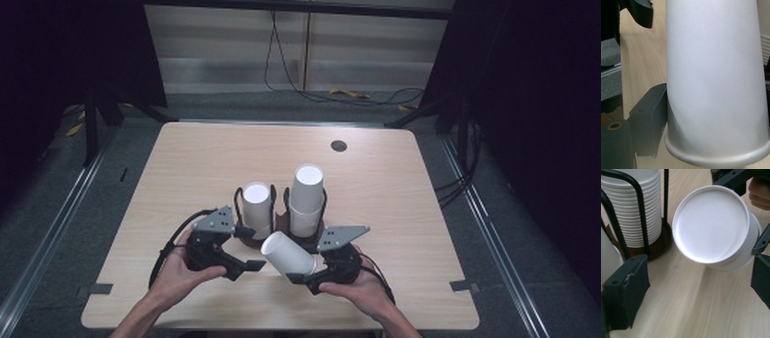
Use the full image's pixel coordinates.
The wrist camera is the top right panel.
Query: i need the depth for the surface at (673,55)
No need to be exact. Spell it out.
Result: Three inches
Query: i need the depth for the surface at (640,57)
No need to be exact. Spell it out.
Result: Eleven inches
Query: i need the depth for the surface at (616,69)
No need to be exact. Spell it out.
Result: Fifty inches
